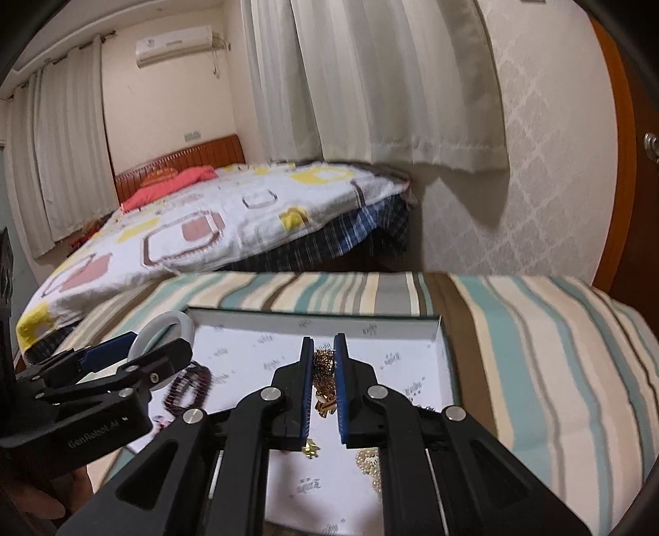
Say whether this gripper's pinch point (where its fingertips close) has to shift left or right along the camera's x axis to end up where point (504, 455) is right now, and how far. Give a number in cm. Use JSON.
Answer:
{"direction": "right", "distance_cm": 4.8}

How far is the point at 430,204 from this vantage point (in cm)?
82.0

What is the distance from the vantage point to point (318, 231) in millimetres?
778

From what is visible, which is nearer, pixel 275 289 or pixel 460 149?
pixel 275 289

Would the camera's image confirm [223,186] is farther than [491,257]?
Yes

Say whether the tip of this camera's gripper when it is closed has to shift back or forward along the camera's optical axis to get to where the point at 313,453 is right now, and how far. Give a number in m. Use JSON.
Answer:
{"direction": "forward", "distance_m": 0.044}

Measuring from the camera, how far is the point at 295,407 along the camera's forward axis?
2.92 inches

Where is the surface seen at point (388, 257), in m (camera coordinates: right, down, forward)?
(0.305, -0.118, 1.137)

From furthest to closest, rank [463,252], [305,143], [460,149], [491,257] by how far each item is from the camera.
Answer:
1. [305,143]
2. [463,252]
3. [491,257]
4. [460,149]

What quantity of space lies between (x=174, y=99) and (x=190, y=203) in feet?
6.469

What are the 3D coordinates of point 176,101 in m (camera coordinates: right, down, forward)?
(-1.496, -1.863, 1.763)

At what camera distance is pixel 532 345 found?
0.208m

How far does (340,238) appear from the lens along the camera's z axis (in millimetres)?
805

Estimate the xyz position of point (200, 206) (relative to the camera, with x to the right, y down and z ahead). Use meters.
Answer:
(-0.445, -0.278, 0.822)

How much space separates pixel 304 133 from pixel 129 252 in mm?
975

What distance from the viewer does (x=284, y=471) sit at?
6.31 inches

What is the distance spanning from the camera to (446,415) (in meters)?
0.062

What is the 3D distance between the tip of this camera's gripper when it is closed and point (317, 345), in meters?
0.154

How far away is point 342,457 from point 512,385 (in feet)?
0.578

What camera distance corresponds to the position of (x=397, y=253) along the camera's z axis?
1.019 metres

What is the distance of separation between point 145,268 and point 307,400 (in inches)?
25.41

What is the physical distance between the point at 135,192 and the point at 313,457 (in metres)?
2.717

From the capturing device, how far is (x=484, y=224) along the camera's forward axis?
66.0 centimetres

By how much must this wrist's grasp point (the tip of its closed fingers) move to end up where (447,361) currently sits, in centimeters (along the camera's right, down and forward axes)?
(11.3, 3.5, 7.3)

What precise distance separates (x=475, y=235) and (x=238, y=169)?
2.092 meters

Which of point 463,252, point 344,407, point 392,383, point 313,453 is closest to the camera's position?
point 344,407
